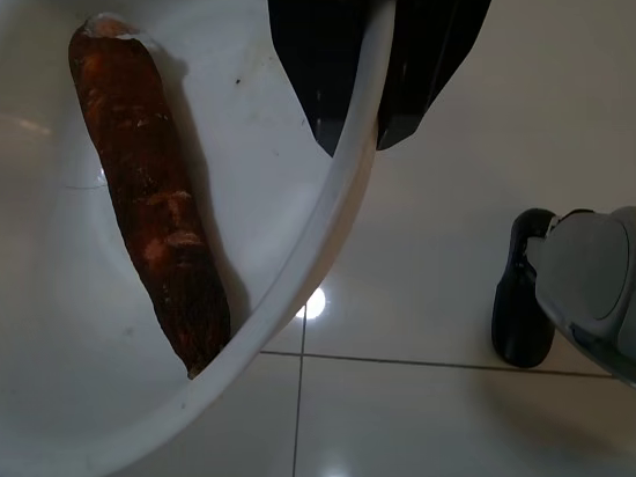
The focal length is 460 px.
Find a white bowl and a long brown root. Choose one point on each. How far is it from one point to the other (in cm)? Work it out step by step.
White bowl: pixel (16, 367), depth: about 13.5 cm
Long brown root: pixel (154, 215), depth: about 12.2 cm
Difference in the image plane: about 6.5 cm
Depth difference = 13.5 - 12.2 = 1.3 cm
Total distance = sqrt(difference in the image plane^2 + depth difference^2) = sqrt(6.5^2 + 1.3^2) = 6.6 cm
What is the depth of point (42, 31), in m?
0.17
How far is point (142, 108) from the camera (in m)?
0.14
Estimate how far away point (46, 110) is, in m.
0.17
